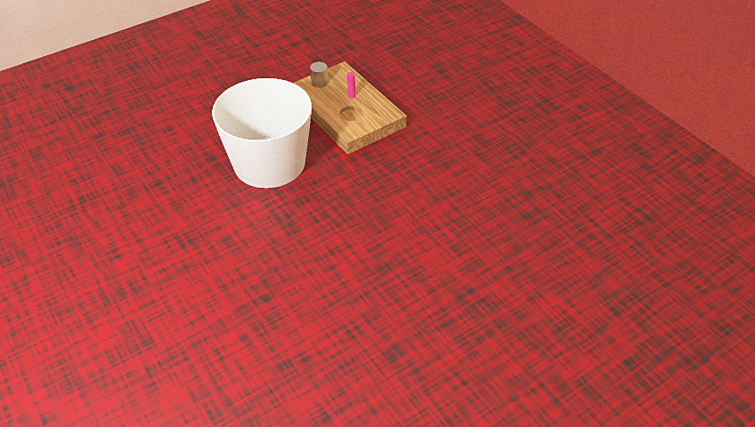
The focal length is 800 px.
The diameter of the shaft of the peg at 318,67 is 1.6 centimetres.
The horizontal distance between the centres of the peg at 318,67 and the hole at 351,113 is 5.7 centimetres.
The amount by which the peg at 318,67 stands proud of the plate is 1.8 centimetres.
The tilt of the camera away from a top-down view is 43 deg.
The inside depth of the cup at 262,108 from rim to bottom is 6.0 centimetres.
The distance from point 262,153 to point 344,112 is 12.3 centimetres.
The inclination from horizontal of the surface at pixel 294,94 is 82 deg.
